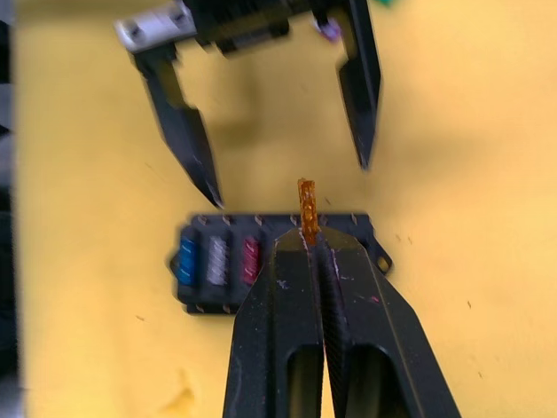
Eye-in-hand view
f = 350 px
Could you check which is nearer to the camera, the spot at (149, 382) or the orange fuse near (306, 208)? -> orange fuse near (306, 208)
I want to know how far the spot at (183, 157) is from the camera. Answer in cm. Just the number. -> 15.6
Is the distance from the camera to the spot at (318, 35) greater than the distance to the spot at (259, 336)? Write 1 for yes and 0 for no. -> 1
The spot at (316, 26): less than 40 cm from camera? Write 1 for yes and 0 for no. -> 1
